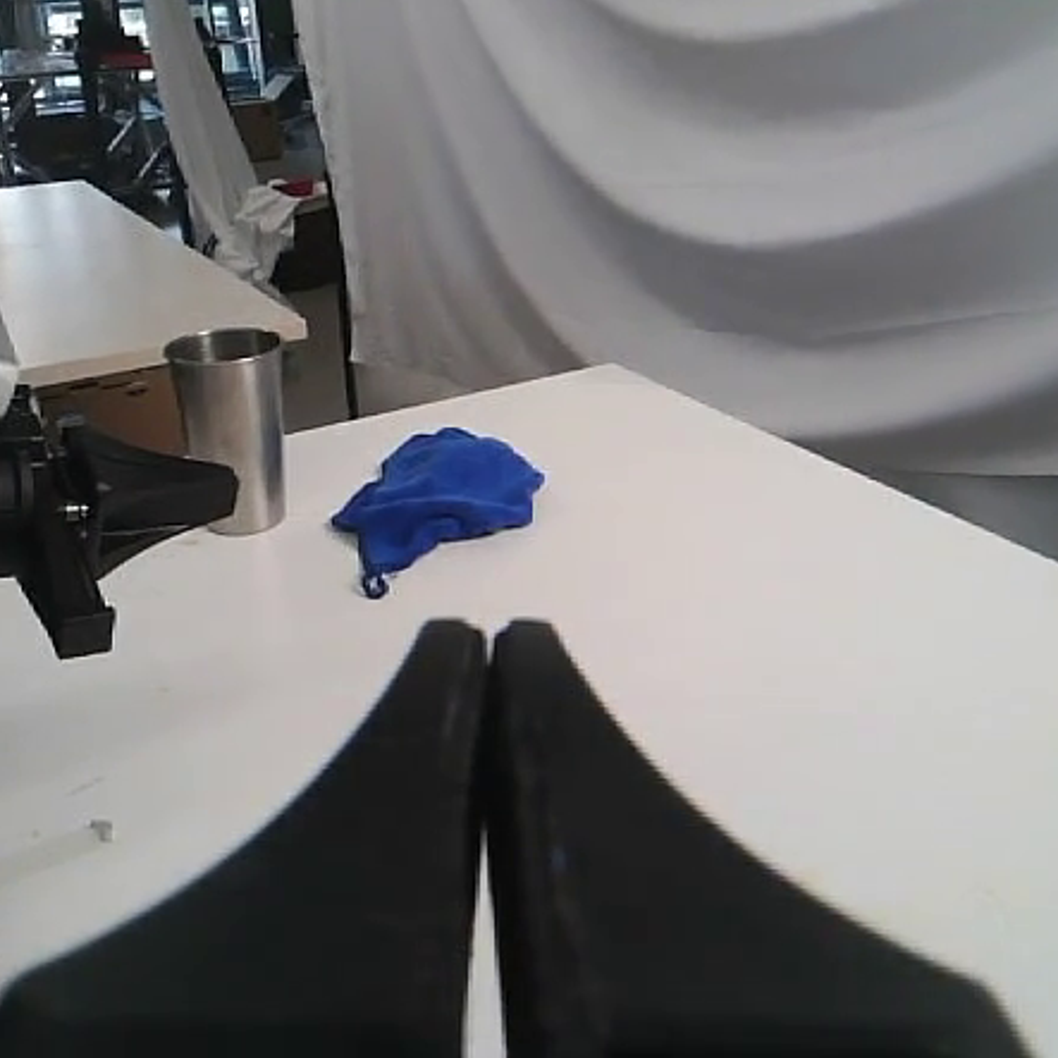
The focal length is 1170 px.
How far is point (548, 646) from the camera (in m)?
0.109
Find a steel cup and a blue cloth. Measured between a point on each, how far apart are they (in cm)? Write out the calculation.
Steel cup: pixel (230, 426), depth ≈ 84.8 cm
Blue cloth: pixel (440, 495), depth ≈ 88.4 cm
Offset across the image ≈ 15.9 cm
Depth offset = 88.4 − 84.8 = 3.6 cm
Straight-line distance = √(offset across the image² + depth offset²) = √(15.9² + 3.6²) = 16.3 cm
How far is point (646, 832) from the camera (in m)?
0.076
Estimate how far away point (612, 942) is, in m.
0.061
